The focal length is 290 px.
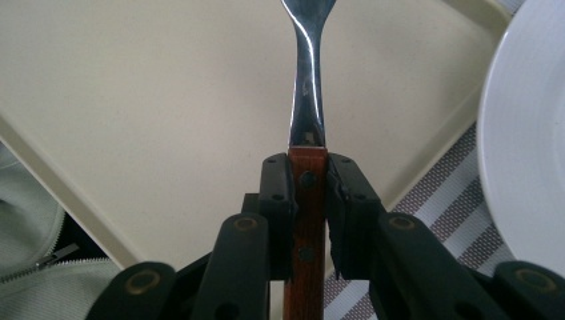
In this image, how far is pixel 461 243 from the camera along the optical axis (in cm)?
16.9

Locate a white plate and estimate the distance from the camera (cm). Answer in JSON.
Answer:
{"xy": [527, 134], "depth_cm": 13.5}

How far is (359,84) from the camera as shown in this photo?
17.7cm

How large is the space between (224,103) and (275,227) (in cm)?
14.0

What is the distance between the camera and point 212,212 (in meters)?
0.201

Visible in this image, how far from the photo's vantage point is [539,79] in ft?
0.436

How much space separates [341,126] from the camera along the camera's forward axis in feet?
0.591

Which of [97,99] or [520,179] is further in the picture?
[97,99]

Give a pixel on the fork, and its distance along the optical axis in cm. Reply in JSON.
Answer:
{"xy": [307, 100], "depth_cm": 9.8}

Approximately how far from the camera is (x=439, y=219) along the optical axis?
0.171m

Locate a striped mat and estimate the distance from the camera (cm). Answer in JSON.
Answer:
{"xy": [447, 194], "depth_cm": 17.0}

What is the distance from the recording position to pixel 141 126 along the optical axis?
213 millimetres

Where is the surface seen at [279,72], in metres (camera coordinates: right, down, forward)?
(-0.002, -0.057, 0.189)

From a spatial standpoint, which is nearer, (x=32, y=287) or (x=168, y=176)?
(x=168, y=176)

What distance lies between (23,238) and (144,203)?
0.530 feet

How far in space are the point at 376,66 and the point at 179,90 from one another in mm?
134

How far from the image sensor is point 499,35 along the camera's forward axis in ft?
0.502

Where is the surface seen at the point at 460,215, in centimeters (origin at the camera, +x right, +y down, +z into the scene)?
(10.4, 3.3, 16.8)

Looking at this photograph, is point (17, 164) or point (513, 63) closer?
point (513, 63)

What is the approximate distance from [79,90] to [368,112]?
0.219m
